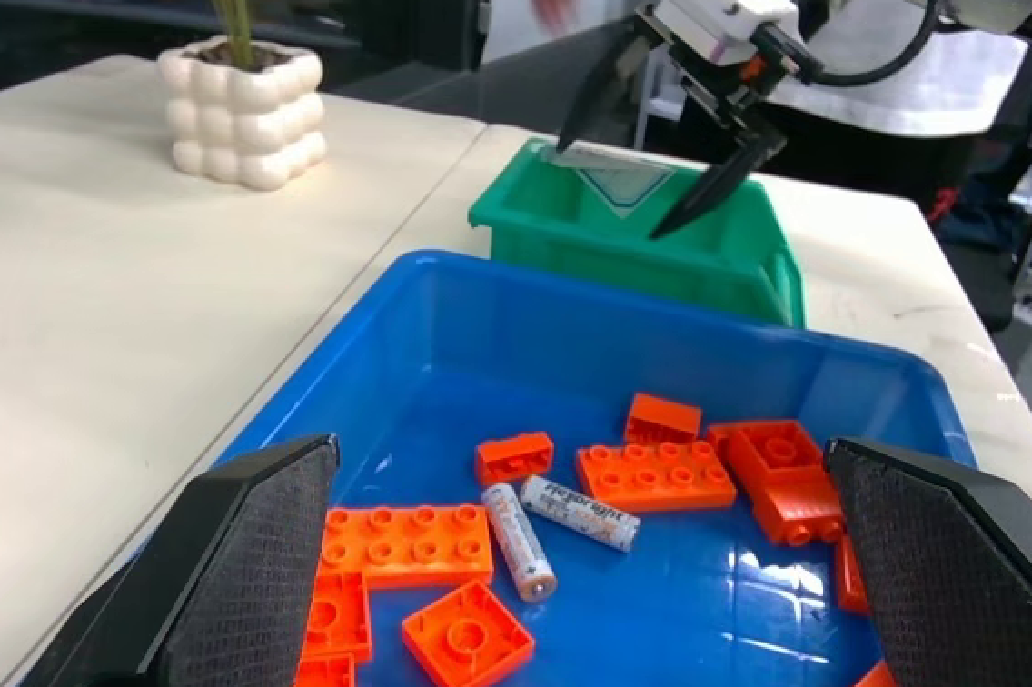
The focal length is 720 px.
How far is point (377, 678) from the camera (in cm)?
21.0
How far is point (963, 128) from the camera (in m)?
0.797
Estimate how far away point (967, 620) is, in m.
0.070
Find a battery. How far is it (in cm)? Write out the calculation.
Position in the image: (556, 502)
Endpoints: (522, 487), (635, 537)
Apparent size = √((635 − 522)² + (537 − 487)²) = 124 px
Actual size ≈ 4.6 cm
Distance from the camera = focal length × actual size ÷ apparent size = 720 × 4.6 ÷ 124 = 26.7 cm
